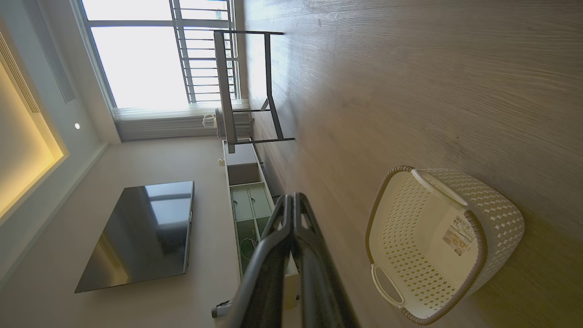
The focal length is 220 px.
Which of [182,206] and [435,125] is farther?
[182,206]

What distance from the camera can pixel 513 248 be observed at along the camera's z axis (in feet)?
1.150

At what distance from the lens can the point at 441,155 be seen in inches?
20.21

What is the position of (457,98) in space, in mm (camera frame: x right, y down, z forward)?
(343, -134, 463)

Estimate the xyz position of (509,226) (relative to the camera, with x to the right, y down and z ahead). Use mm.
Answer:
(334, 97, 335)

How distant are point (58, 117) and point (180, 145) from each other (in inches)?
53.73

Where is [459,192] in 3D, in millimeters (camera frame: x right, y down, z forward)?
(271, 48, 361)

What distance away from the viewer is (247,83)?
11.584ft

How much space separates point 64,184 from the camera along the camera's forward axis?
2431 millimetres

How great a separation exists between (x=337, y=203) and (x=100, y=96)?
3.542m

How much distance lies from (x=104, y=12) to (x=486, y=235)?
13.537ft

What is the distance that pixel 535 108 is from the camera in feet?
1.103

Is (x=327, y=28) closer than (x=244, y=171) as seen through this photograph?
Yes

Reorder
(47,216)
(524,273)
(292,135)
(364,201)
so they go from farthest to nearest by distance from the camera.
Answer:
(47,216)
(292,135)
(364,201)
(524,273)

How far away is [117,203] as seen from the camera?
6.998 ft

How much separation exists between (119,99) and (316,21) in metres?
3.497

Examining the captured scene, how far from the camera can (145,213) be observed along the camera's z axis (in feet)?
6.752

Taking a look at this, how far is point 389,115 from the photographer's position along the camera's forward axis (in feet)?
2.191

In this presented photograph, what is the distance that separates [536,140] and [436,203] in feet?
0.686

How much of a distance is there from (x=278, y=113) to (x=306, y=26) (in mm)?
828

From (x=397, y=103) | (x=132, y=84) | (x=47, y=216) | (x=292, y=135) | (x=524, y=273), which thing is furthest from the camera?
(x=132, y=84)

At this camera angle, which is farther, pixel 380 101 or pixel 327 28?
pixel 327 28

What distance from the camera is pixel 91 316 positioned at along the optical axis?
140.4 centimetres
